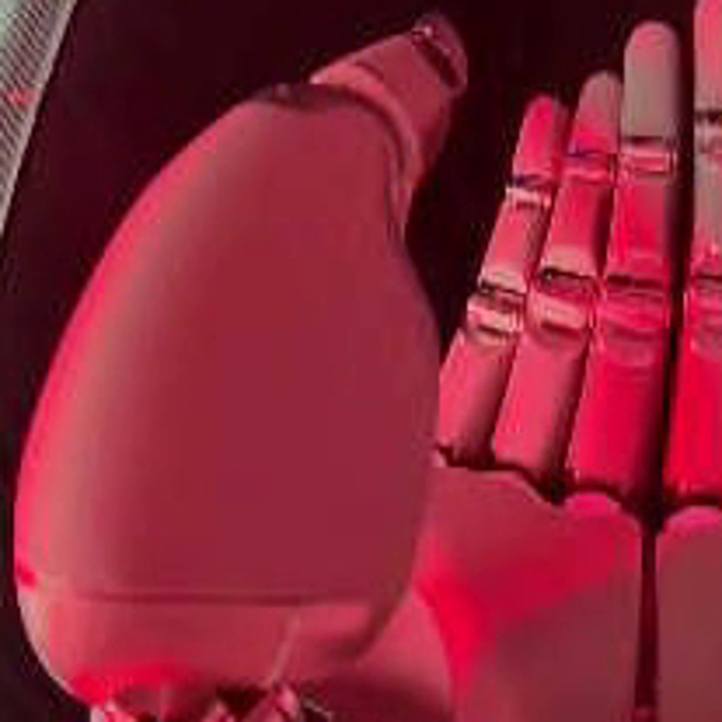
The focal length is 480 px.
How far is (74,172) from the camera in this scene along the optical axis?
95.8 cm

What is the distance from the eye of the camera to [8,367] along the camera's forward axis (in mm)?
1035

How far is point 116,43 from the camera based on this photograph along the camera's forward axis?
0.932 meters

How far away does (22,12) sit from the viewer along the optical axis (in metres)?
0.931

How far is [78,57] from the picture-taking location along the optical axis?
0.994 meters

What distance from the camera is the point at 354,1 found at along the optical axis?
68.2 centimetres

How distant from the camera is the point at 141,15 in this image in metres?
0.904

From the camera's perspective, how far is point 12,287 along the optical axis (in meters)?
1.044
